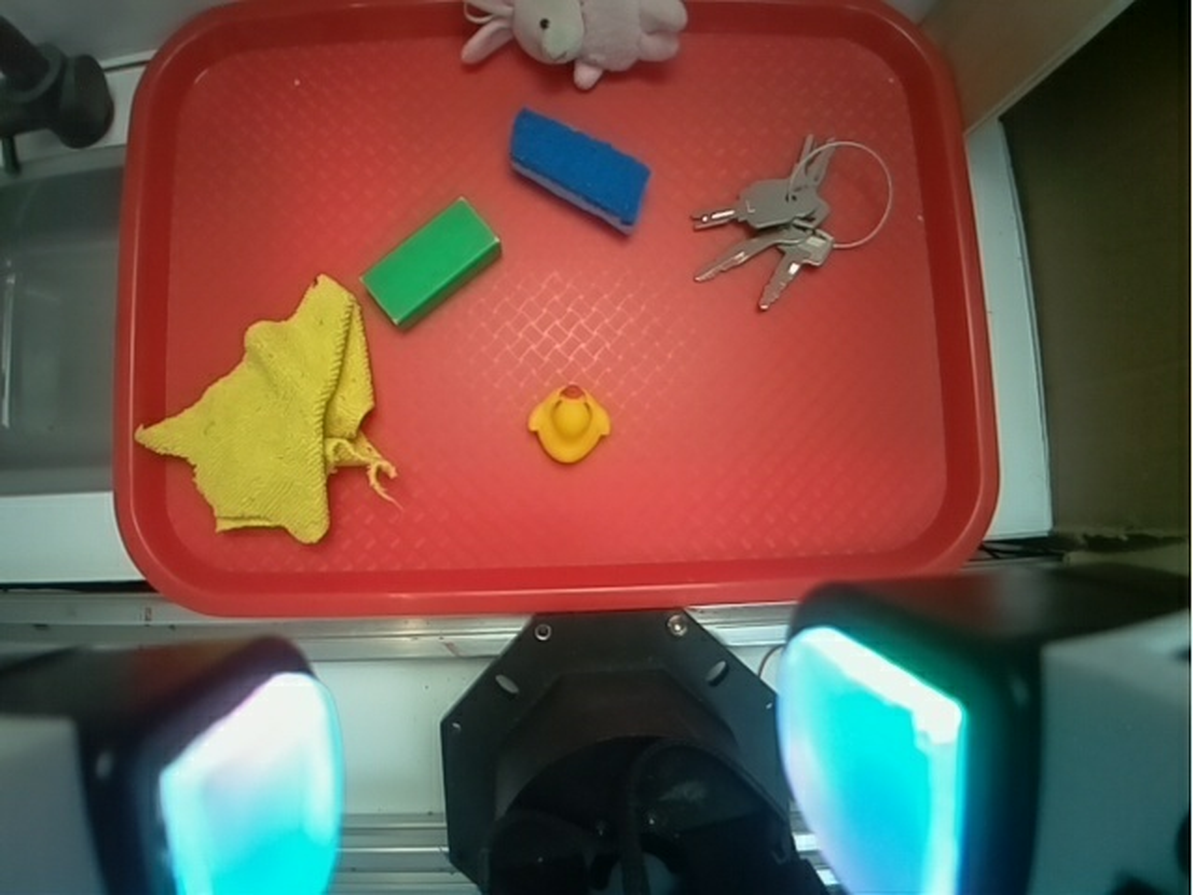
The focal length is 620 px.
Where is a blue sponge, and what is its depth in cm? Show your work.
Pixel: (580, 168)
Opposite edges: (512, 131), (642, 203)
Size in pixels = √((642 − 512)² + (203 − 131)²) = 149 px
Physical size ≈ 6.8 cm
Depth = focal length × physical size ÷ size in pixels = 620 × 6.8 ÷ 149 = 28.3 cm
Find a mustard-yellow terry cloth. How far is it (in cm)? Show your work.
Pixel: (271, 422)
Opposite edges: (213, 512), (369, 368)
Size in pixels = √((369 − 213)² + (512 − 368)²) = 212 px
Physical size ≈ 9.2 cm
Depth = focal length × physical size ÷ size in pixels = 620 × 9.2 ÷ 212 = 26.9 cm
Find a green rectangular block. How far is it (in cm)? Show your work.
Pixel: (429, 263)
Opposite edges: (377, 305), (485, 222)
Size in pixels = √((485 − 377)² + (305 − 222)²) = 136 px
Physical size ≈ 6.0 cm
Depth = focal length × physical size ÷ size in pixels = 620 × 6.0 ÷ 136 = 27.4 cm
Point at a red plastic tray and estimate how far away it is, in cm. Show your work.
Pixel: (746, 504)
Opposite edges: (120, 308), (983, 308)
Size in pixels = 983 − 120 = 863 px
Physical size ≈ 39.6 cm
Depth = focal length × physical size ÷ size in pixels = 620 × 39.6 ÷ 863 = 28.4 cm
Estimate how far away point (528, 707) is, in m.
0.25
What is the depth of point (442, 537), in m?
0.27
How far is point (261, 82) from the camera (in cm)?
28.5
